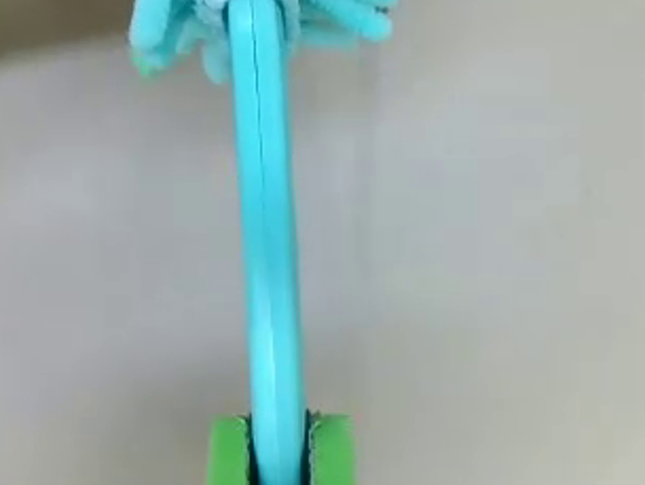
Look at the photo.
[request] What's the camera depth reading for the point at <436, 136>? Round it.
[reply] 15 inches
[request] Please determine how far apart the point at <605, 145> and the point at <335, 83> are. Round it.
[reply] 6 inches
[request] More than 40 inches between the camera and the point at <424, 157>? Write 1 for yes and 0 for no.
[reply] 0
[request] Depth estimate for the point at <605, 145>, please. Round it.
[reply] 15 inches
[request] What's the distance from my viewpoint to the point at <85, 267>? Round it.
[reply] 15 inches
